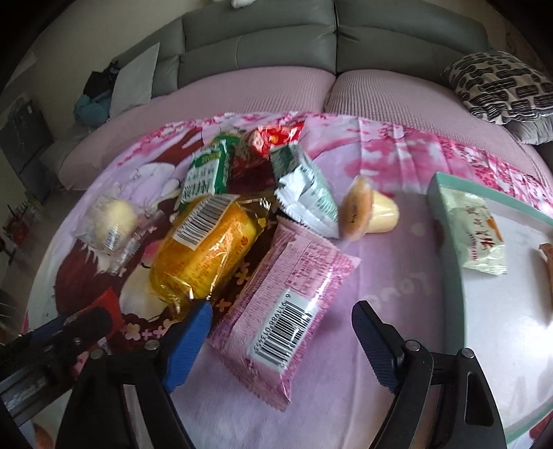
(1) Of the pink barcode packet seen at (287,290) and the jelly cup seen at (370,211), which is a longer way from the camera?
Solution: The jelly cup
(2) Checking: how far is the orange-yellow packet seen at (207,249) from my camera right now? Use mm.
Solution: About 124 millimetres
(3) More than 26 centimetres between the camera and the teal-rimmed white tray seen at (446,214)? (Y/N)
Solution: N
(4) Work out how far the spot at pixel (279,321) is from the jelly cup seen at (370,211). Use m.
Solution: About 0.089 metres
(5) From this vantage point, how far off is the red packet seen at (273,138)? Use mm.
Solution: About 181 millimetres
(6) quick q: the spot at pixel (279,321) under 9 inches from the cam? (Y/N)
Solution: Y
